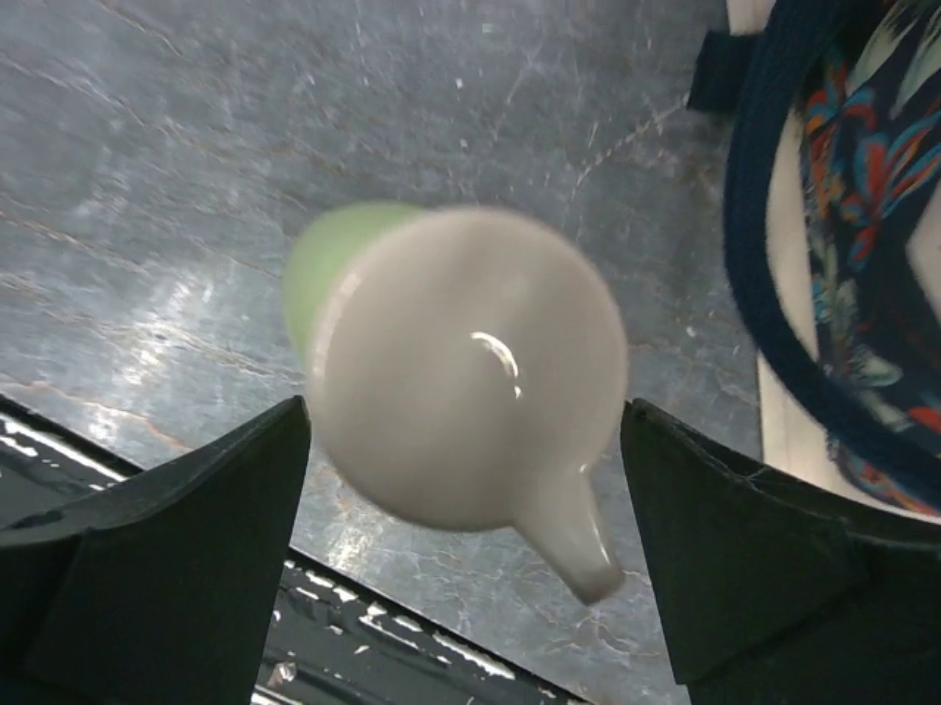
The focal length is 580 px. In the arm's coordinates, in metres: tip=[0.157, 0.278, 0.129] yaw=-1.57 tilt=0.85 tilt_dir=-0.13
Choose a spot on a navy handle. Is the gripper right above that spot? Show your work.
Navy handle: pixel (802, 28)
Going straight down, the gripper lands at: (427, 377)
Gap right in the image ~ 0.085 m
Gap up in the image ~ 0.100 m
Image right, in the arm's axes = (cos(yaw), sin(yaw)) = (cos(-1.57), sin(-1.57)) = (0.001, -1.000)
Image up, in the arm's axes = (-sin(yaw), cos(yaw)) = (1.000, 0.001)
Move = gap right * image right + gap up * image up = 0.085 * (0.001, -1.000) + 0.100 * (1.000, 0.001) = (0.100, -0.085) m
Target = tip + move = (0.157, 0.278) + (0.100, -0.085) = (0.257, 0.193) m
Length of the move = sqrt(0.100**2 + (-0.085)**2) = 0.131 m
Lined up (within 0.02 m)? 0.131 >= 0.02, so no
